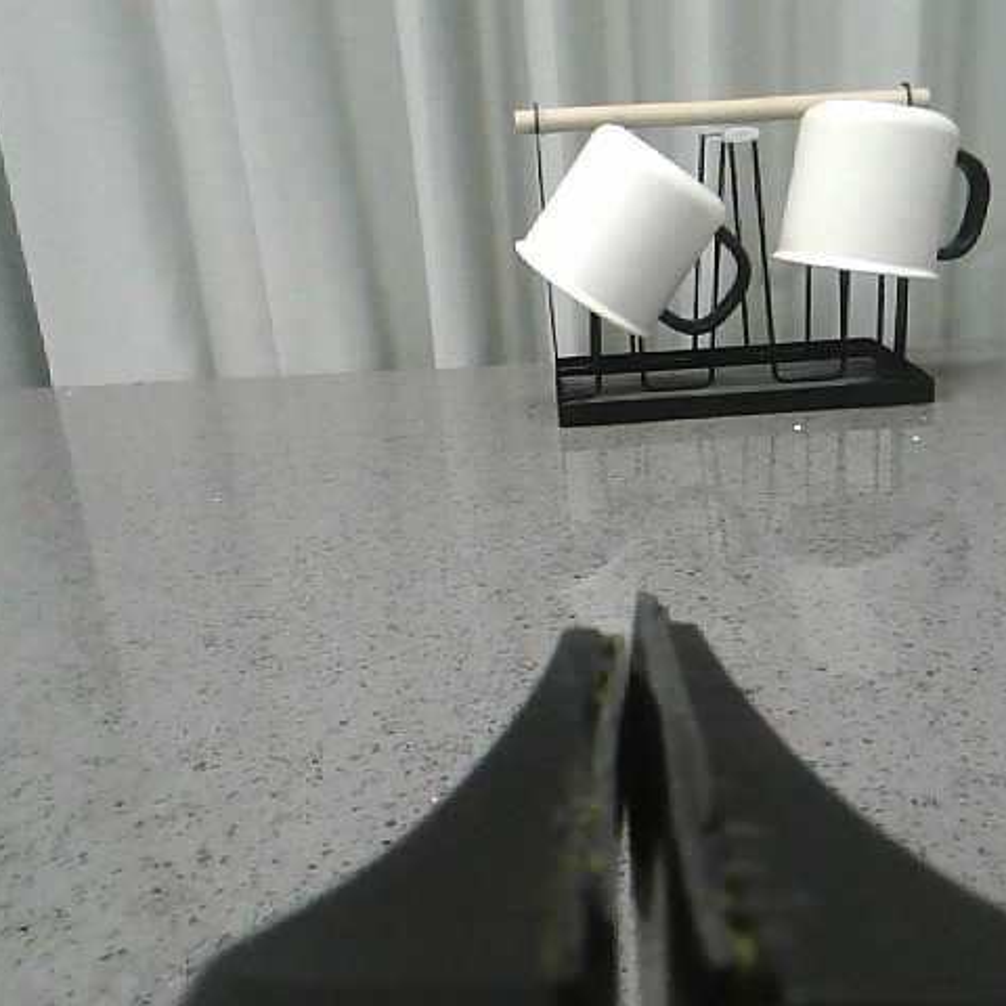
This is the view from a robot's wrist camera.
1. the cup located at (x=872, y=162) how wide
Close to 3.4 inches.
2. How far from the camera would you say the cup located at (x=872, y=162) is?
That's 21.5 inches.
